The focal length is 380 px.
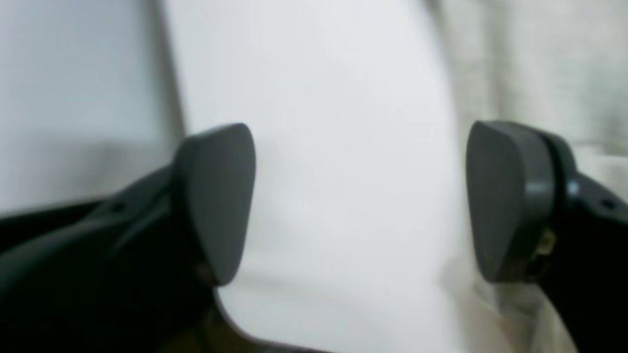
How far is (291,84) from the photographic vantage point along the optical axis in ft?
1.048

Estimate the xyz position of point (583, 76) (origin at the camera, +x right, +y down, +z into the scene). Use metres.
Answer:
(0.152, -0.057, 0.192)

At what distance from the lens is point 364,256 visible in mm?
295

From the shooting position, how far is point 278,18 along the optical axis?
1.048 feet

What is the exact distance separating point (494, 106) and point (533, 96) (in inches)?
0.92

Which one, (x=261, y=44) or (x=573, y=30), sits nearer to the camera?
(x=573, y=30)

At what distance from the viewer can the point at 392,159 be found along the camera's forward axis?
0.889 ft

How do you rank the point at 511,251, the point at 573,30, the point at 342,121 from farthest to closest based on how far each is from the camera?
the point at 342,121 → the point at 573,30 → the point at 511,251

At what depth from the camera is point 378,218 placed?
28.3cm

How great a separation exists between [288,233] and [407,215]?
0.381 feet

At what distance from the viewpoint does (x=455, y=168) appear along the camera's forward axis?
0.243 m

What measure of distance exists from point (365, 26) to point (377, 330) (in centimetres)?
23.3

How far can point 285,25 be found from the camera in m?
0.316

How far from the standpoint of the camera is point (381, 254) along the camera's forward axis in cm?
28.5

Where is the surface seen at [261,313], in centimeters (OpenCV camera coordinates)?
(-4.7, 13.0, 37.1)

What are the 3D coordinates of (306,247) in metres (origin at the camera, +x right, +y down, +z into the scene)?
(-0.005, 0.061, 0.329)

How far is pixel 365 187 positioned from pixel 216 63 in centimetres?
18.6

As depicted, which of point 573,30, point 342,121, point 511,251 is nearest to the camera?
point 511,251

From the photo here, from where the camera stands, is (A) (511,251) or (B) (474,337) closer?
(A) (511,251)

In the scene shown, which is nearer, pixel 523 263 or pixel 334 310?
pixel 523 263

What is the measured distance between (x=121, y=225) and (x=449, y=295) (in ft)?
0.767

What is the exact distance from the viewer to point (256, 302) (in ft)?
1.221
